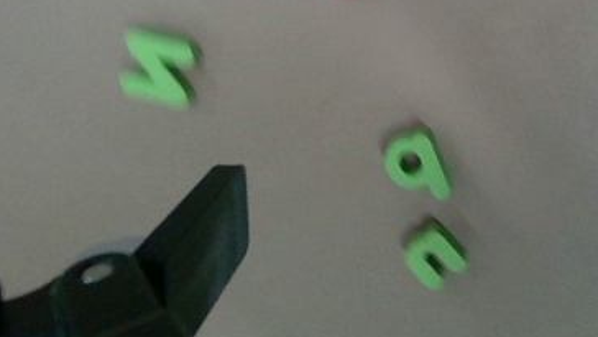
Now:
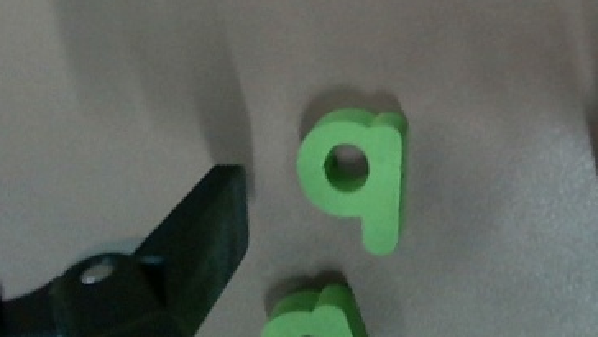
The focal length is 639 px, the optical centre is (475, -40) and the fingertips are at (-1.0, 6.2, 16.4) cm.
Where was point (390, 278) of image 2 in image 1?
[459, 212]
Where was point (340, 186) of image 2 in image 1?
[410, 172]
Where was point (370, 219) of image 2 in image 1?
[433, 184]
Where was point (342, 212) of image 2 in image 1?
[417, 185]
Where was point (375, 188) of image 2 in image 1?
[428, 168]
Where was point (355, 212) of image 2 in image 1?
[424, 183]
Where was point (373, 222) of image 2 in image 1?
[435, 185]
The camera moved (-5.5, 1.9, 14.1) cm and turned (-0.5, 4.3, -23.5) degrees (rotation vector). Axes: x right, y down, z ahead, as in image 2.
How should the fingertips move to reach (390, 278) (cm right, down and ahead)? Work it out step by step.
In image 1: (459, 212)
Lens distortion: small
With the camera's turn undone = (459, 212) rotated by (0.5, -4.3, 23.5) degrees = (313, 171)
Shift in y = 171 − 278 = -107 px
Pixels from centre = 171 − (-40) = 211 px
Depth = (focal length × move down − pixels from centre × move ahead) / shift = (639 × 1.9 − 211 × 14.1) / (-107) = (1214.1 − 2975.1) / (-107) = -1761 / (-107) = 16.5 cm
Right of the camera = (x − centre x) × depth / focal length = (390 − 475) × 16.5 / 639 = -2.2 cm
Down from the camera = (y − centre y) × depth / focal length = (278 − (-40)) × 16.5 / 639 = 8.2 cm
Offset = (right, down, depth) − fingertips = (-2.2, 8.2, 16.5) − (-1.0, 6.2, 16.4) = (-1.2, 2.0, 0.1) cm
Would closing now pinch that exact spot? no
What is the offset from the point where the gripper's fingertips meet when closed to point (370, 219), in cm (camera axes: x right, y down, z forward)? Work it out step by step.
In image 1: (433, 184)
Lens distortion: small
With the camera's turn undone = (433, 184) rotated by (0.5, -4.3, 23.5) degrees = (300, 135)
Shift in y = 135 − 219 = -84 px
Pixels from centre = 135 − (-40) = 175 px
Depth = (focal length × move down − pixels from centre × move ahead) / shift = (639 × 1.9 − 175 × 14.1) / (-84) = (1214.1 − 2467.5) / (-84) = -1253.4 / (-84) = 14.9 cm
Right of the camera = (x − centre x) × depth / focal length = (370 − 475) × 14.9 / 639 = -2.4 cm
Down from the camera = (y − centre y) × depth / focal length = (219 − (-40)) × 14.9 / 639 = 6.0 cm
Offset = (right, down, depth) − fingertips = (-2.4, 6.0, 14.9) − (-1.0, 6.2, 16.4) = (-1.4, -0.2, -1.5) cm
Would closing now pinch that exact spot? yes
